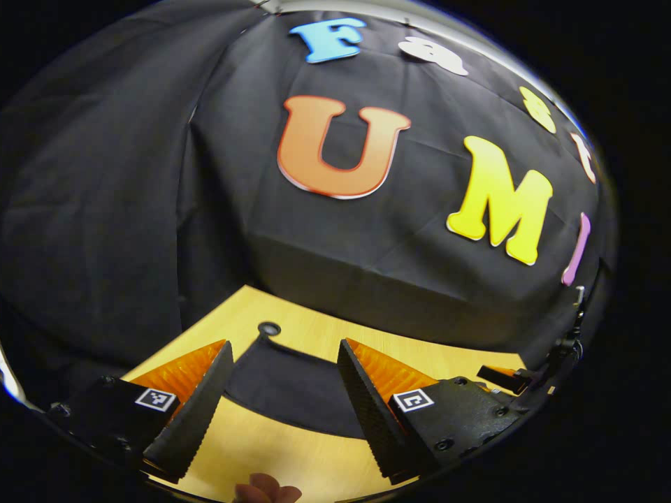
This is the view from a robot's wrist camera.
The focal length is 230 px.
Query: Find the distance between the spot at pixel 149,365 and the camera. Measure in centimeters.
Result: 24 centimeters
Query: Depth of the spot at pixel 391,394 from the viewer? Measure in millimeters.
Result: 81 millimeters
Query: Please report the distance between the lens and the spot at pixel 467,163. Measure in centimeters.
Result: 45 centimeters
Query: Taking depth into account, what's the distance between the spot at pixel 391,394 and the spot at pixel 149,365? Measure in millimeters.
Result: 411 millimeters
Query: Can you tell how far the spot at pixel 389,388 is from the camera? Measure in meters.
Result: 0.09 meters
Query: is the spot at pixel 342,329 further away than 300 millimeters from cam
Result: yes
